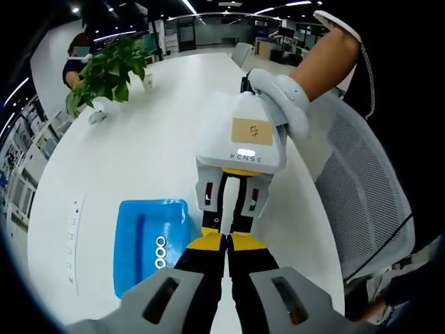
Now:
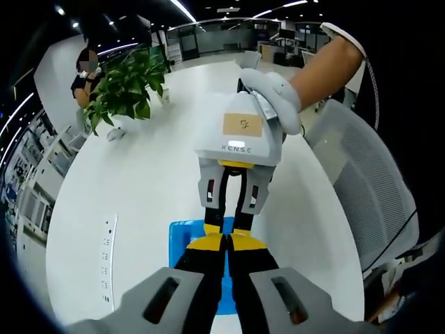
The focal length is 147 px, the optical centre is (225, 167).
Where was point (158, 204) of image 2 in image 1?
[120, 185]
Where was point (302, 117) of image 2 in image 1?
hidden
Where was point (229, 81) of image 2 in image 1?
[215, 70]
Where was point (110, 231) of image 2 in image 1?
[77, 210]
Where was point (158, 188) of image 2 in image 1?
[123, 168]
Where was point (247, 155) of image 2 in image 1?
moved
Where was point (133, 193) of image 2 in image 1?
[101, 174]
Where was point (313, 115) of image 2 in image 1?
hidden
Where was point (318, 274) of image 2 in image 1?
hidden
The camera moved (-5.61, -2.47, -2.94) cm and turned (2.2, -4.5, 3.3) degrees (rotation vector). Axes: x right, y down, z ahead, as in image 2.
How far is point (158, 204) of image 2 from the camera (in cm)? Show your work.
Match in image 1: (120, 185)
Lens distortion: too large to triangulate
Estimated depth ≈ 32.1 cm
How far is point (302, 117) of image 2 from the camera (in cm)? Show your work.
Match in image 1: hidden, so can't triangulate
Estimated depth ≈ 182.1 cm
